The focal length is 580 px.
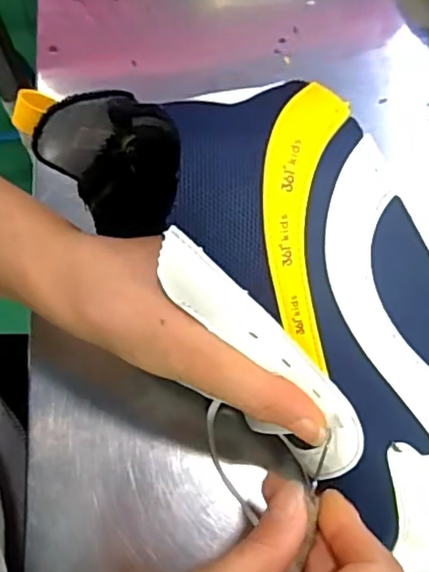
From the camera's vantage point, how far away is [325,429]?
0.768ft

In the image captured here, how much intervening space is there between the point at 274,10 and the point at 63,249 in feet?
0.97

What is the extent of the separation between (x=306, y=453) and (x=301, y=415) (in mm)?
35

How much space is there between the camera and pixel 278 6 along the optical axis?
45.4 centimetres

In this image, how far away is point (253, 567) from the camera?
0.20 metres

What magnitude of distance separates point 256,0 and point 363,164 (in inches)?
11.24

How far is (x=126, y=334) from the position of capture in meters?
0.23

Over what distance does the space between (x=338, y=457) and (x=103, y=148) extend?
169mm

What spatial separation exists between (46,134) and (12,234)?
0.04 m

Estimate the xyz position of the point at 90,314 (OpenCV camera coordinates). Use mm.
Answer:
(-48, 12, 226)

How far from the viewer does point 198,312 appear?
222 mm

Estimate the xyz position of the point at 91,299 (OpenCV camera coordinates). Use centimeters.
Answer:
(-4.7, 0.7, 22.5)

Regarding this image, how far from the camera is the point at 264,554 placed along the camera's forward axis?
0.660ft

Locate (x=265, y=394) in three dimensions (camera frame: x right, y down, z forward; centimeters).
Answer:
(2.0, 4.3, 22.5)

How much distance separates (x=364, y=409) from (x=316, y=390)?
2.1 cm

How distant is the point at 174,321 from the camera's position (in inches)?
8.67

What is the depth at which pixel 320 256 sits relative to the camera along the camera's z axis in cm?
21.8

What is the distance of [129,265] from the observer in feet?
0.75
